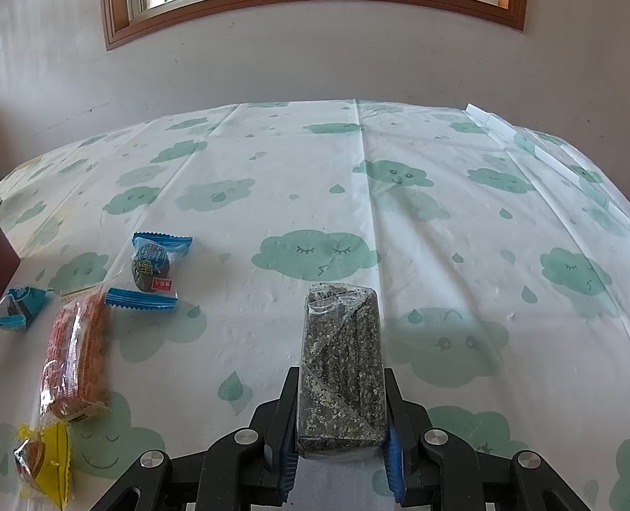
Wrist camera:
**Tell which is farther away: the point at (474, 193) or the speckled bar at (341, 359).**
point at (474, 193)

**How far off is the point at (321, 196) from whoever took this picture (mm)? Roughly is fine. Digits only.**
230

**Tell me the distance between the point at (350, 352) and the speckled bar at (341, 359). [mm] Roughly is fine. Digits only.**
4

